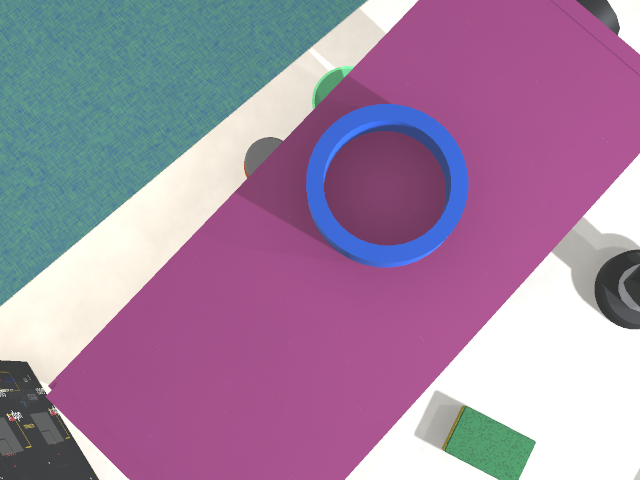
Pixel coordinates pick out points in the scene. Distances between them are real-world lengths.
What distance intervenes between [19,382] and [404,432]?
1.510 feet

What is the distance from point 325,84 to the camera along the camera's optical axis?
3.635ft

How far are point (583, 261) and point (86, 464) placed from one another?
2.166 ft

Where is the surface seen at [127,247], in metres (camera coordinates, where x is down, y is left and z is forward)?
(0.009, 0.243, 1.156)

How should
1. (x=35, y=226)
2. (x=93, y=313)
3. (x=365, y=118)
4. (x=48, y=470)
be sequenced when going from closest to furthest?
(x=365, y=118) → (x=48, y=470) → (x=93, y=313) → (x=35, y=226)

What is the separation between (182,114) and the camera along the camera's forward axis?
1.861 metres

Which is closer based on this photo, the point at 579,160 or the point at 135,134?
the point at 579,160

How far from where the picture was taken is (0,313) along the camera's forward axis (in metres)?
1.145

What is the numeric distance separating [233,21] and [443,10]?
1.365 meters

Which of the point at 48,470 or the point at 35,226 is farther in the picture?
the point at 35,226

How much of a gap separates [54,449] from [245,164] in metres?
0.388

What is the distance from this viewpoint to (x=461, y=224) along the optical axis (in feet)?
1.848

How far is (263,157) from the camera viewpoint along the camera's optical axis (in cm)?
106.2

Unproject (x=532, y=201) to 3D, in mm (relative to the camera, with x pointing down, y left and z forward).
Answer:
(-24, -131, 565)

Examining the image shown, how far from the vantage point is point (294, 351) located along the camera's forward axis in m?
0.553

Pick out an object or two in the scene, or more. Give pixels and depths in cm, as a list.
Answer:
- sponge (488,445): 108.4 cm

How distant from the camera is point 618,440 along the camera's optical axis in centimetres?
111.4

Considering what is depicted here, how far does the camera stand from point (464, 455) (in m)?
1.083
